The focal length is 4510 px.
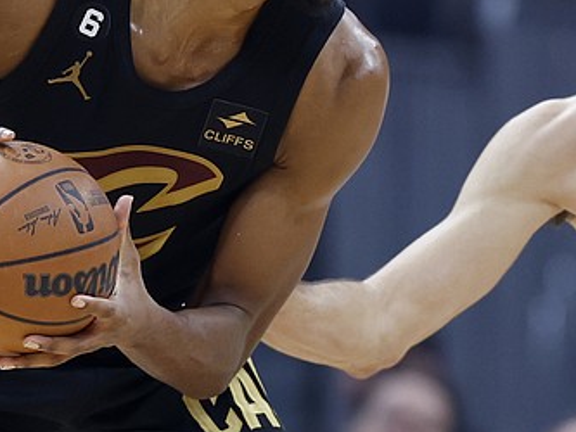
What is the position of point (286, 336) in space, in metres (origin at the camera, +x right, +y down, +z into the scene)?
(0.00, 0.28, 10.62)

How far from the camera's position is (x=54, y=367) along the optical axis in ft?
31.5

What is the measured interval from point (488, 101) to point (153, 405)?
393 inches

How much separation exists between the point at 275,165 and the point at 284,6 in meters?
0.38

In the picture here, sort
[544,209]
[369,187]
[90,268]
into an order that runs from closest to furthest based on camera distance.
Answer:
1. [90,268]
2. [544,209]
3. [369,187]

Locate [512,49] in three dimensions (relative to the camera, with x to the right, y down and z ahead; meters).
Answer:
(0.98, -0.73, 19.62)

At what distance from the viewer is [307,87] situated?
9.69 meters

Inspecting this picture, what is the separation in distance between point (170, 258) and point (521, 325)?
31.4ft

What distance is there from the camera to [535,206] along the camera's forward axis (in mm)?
10681

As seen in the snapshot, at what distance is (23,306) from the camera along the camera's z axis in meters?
8.50

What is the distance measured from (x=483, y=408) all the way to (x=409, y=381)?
3.13m

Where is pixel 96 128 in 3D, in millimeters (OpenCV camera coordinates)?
(-406, -185, 9529)

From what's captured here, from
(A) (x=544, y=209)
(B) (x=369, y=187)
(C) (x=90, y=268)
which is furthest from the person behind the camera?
(B) (x=369, y=187)

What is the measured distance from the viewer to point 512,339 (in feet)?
63.4

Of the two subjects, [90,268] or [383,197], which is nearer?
[90,268]

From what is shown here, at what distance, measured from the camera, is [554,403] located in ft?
64.1

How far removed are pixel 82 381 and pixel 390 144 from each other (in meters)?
9.80

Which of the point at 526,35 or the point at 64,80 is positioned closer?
the point at 64,80

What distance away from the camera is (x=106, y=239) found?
8570mm

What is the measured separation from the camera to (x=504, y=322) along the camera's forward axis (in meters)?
19.3

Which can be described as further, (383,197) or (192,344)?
(383,197)

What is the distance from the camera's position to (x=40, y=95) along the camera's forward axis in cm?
950

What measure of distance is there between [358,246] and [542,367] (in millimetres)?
1003
